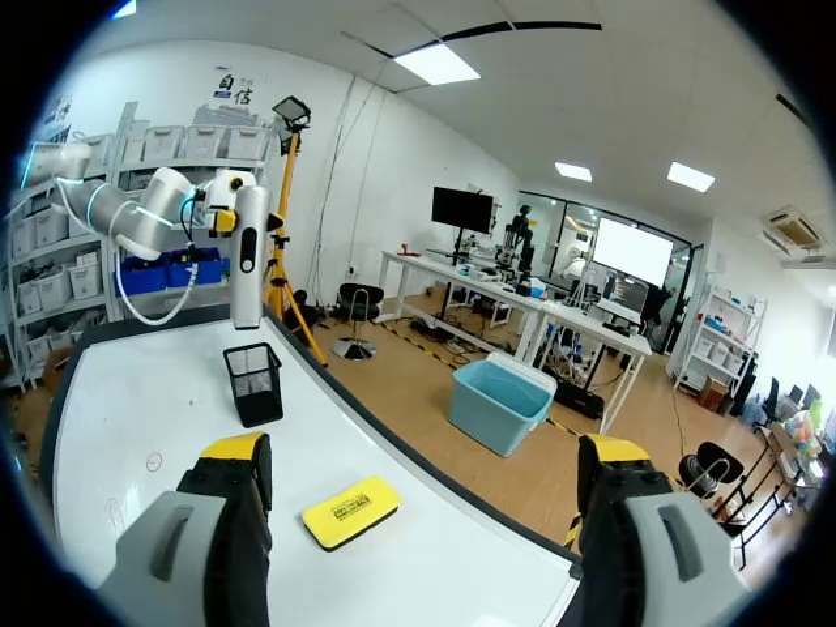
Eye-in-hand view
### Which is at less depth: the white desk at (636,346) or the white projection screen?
the white desk

